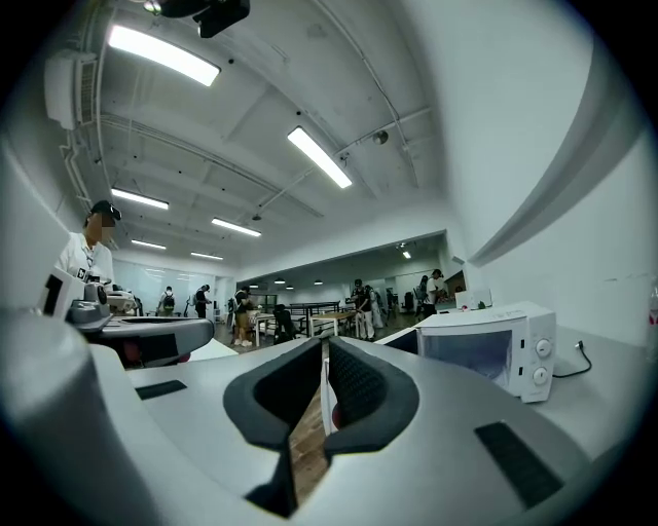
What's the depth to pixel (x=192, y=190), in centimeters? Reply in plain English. The camera is separated from pixel (x=192, y=190) by 277.3 centimeters.
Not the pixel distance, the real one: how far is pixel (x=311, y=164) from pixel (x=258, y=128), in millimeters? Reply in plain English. Pixel (x=258, y=128) lies at a distance from pixel (x=311, y=164) of about 1041 millimeters.
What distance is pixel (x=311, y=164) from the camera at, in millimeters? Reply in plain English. In this image, the depth of pixel (x=311, y=164) is roughly 2471 millimeters.
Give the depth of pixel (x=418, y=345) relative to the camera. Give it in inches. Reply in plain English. The camera sees pixel (x=418, y=345) at a depth of 17.3 inches.
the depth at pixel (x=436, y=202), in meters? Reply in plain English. The camera is separated from pixel (x=436, y=202) by 2.454 meters.
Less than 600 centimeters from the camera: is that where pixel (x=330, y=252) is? yes
